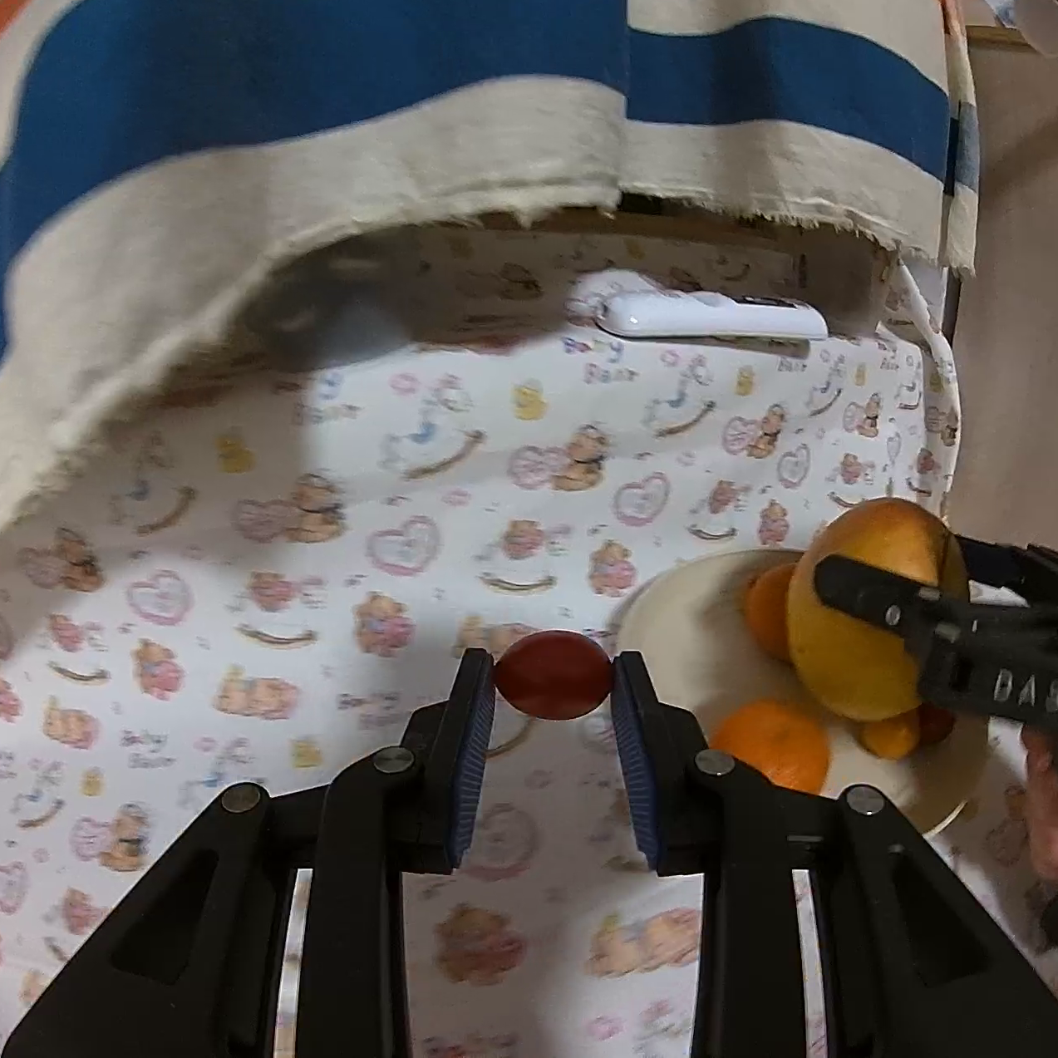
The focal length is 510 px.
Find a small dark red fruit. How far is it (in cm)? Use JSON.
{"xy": [551, 673], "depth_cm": 11.7}
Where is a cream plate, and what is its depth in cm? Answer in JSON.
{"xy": [704, 661], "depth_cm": 24.1}
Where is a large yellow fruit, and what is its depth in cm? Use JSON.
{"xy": [856, 669], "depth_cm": 15.4}
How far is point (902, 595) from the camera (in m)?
0.126
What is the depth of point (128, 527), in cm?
17.4
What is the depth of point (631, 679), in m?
0.107
